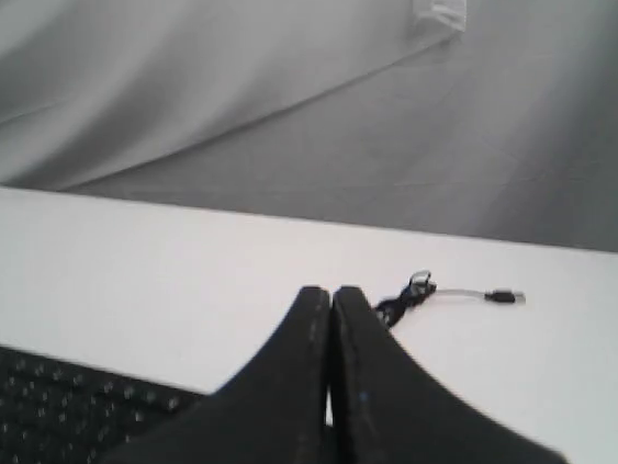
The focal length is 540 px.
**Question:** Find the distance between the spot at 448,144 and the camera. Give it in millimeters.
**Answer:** 1061 millimeters

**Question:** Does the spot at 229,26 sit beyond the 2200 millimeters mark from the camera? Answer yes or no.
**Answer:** No

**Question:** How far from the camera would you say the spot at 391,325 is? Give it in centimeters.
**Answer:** 52.4 centimeters

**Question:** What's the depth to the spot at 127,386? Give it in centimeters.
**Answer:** 43.5 centimeters

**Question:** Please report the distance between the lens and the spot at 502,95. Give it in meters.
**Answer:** 0.994 meters

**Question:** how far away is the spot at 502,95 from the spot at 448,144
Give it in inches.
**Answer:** 5.3 inches

